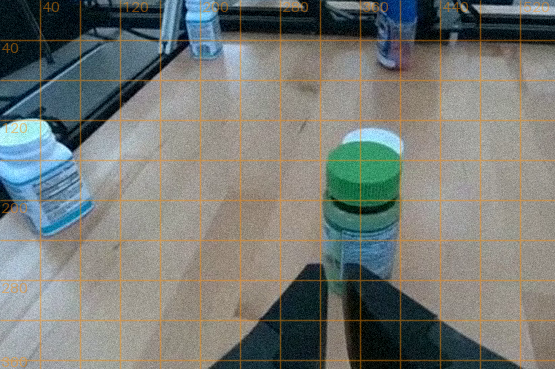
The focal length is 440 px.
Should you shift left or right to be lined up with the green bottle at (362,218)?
Hmm, right.
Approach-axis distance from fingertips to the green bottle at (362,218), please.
It's 13.5 cm.
